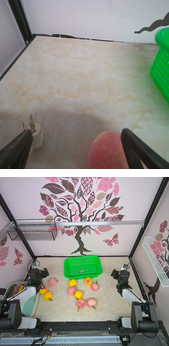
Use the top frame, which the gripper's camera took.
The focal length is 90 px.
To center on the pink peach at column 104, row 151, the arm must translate right.
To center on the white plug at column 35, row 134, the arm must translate left.
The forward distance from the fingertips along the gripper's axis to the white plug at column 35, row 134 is 3 cm.
